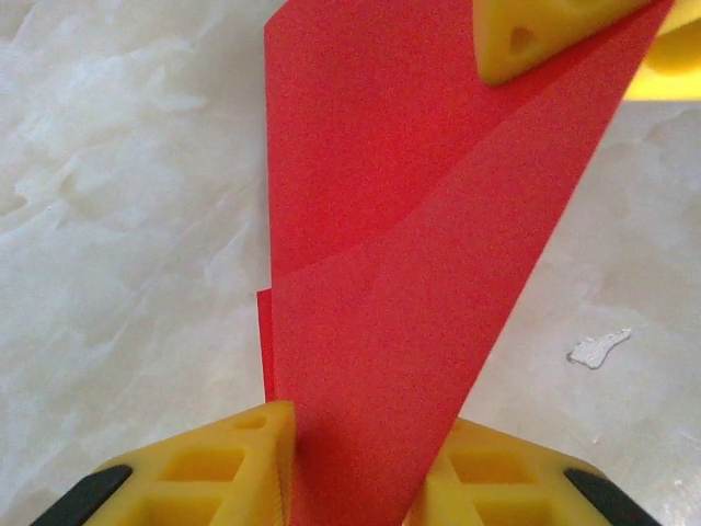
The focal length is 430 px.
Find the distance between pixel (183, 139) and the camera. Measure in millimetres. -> Approx. 145 mm
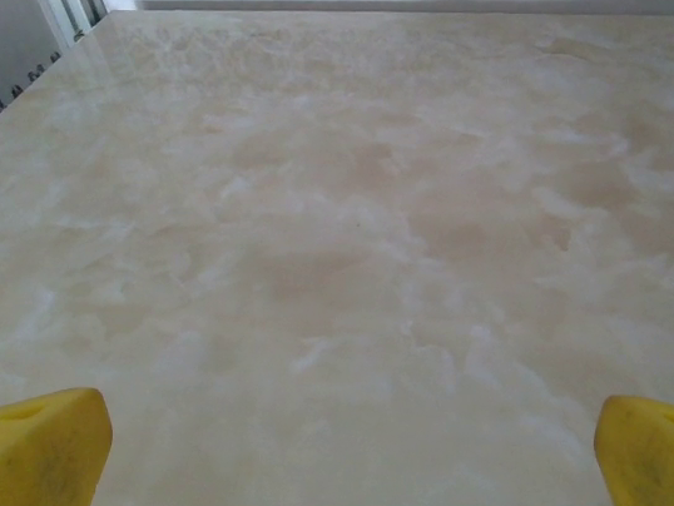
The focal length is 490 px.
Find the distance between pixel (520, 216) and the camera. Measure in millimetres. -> Approx. 227 mm
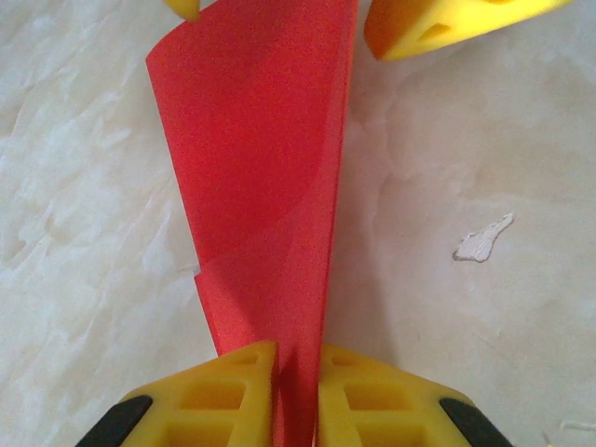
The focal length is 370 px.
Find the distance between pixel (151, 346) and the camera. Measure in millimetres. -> Approx. 121 mm
